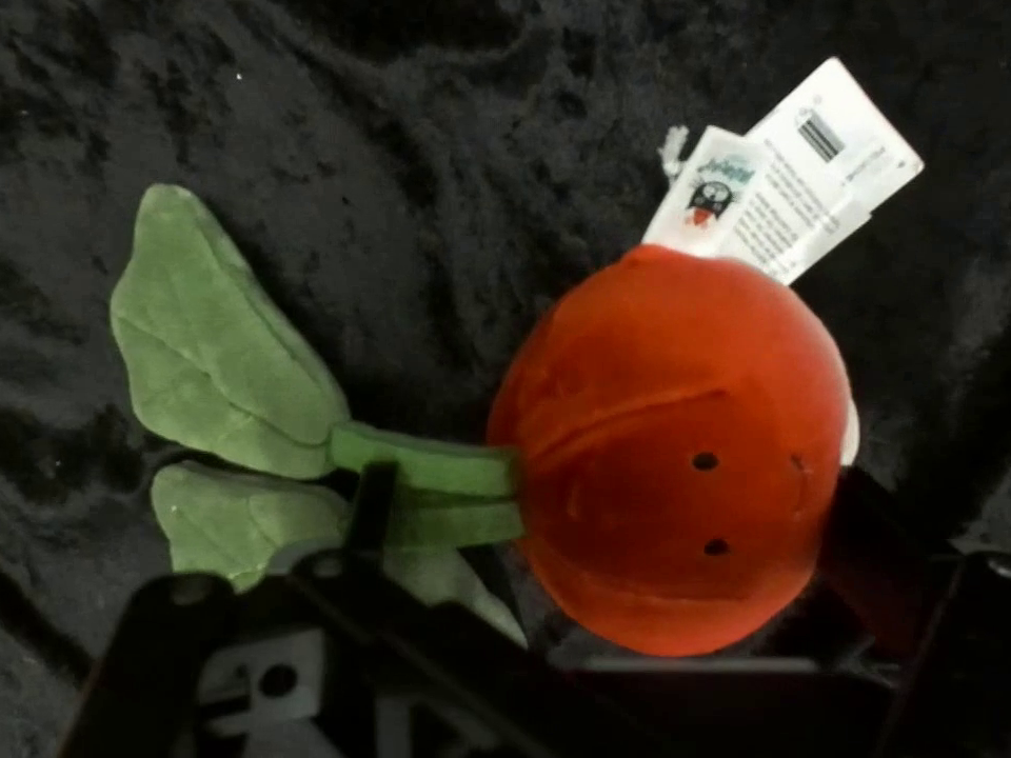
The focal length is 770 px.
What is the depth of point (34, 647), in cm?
24.5
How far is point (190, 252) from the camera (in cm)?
18.7
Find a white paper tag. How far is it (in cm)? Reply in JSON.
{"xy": [700, 208], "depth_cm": 17.7}
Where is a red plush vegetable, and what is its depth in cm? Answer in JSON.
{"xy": [673, 403], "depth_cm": 13.7}
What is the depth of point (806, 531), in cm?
14.0
